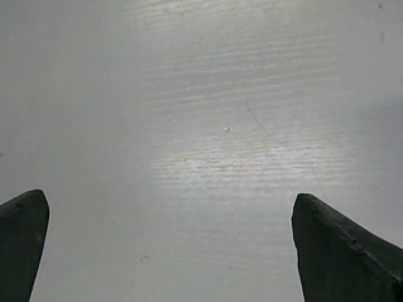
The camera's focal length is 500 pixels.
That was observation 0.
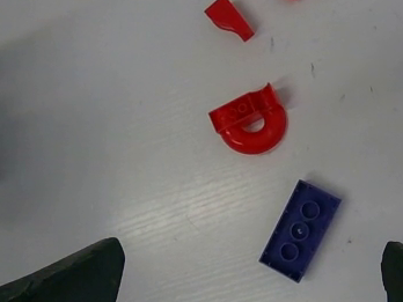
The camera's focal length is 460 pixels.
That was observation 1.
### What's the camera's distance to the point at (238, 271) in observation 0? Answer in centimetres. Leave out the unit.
31.4

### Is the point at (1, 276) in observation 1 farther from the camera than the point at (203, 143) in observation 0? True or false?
true

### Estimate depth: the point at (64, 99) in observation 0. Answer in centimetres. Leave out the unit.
33.3

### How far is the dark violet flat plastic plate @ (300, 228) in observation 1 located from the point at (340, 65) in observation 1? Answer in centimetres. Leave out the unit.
11.7

